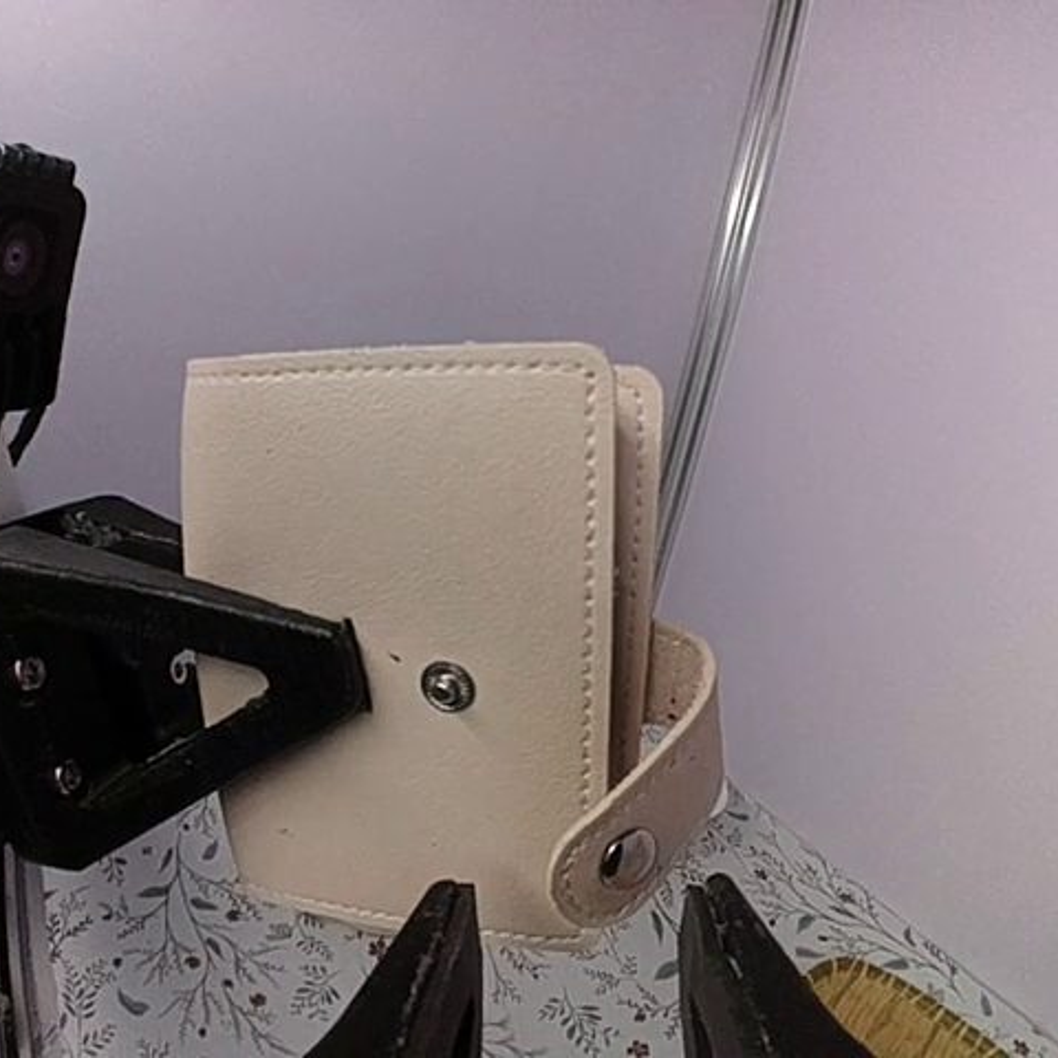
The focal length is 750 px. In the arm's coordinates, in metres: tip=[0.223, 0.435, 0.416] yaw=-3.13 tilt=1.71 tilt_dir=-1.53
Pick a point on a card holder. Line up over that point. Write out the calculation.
Card holder: at (450, 497)
Going straight down, the gripper lands at: (579, 909)
Gap right in the image: about -0.028 m
Gap up in the image: about 0.028 m
Image right, in the arm's axes = (cos(yaw), sin(yaw)) = (cos(-3.13), sin(-3.13)) = (-1.000, -0.012)
Image up, in the arm's axes = (-sin(yaw), cos(yaw)) = (0.012, -1.000)
Move = gap right * image right + gap up * image up = -0.028 * (-1.000, -0.012) + 0.028 * (0.012, -1.000) = (0.028, -0.028) m
New position = tip + move = (0.223, 0.435) + (0.028, -0.028) = (0.251, 0.407) m
Length of the move = sqrt(0.028^2 + (-0.028)^2) = 0.040 m
Lined up to begin with (within 0.02 m)? 0.040 >= 0.02, so no
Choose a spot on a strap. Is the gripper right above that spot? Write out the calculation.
Strap: at (666, 799)
Going straight down, the gripper lands at: (579, 909)
Gap right in the image: about 0.010 m
Gap up in the image: about 0.012 m
Image right, in the arm's axes = (cos(yaw), sin(yaw)) = (cos(-3.13), sin(-3.13)) = (-1.000, -0.012)
Image up, in the arm's axes = (-sin(yaw), cos(yaw)) = (0.012, -1.000)
Move = gap right * image right + gap up * image up = 0.010 * (-1.000, -0.012) + 0.012 * (0.012, -1.000) = (-0.010, -0.012) m
New position = tip + move = (0.223, 0.435) + (-0.010, -0.012) = (0.213, 0.423) m
Length of the move = sqrt((-0.010)^2 + (-0.012)^2) = 0.016 m
Lined up (within 0.02 m)? 0.016 < 0.02, so yes
